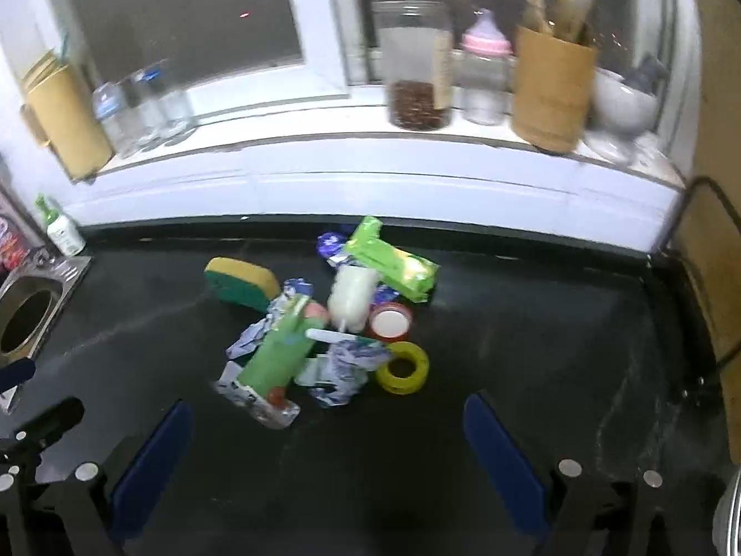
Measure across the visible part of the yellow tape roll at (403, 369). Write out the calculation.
Real size ≈ 6.0 cm
Opposite edges: (393, 394), (414, 344)
Size in the image = √((414 - 393)² + (394 - 344)²) = 54 px
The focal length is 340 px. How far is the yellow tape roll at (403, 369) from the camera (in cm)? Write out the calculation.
Distance = focal length × real size / size in the image = 340 × 6.0 / 54 = 37.8 cm
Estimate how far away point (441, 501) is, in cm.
27.7
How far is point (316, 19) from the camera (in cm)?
31.8
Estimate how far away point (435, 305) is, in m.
0.413
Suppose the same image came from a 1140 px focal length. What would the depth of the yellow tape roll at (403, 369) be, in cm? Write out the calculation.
Distance = focal length × real size / size in the image = 1140 × 6.0 / 54 = 126.7 cm
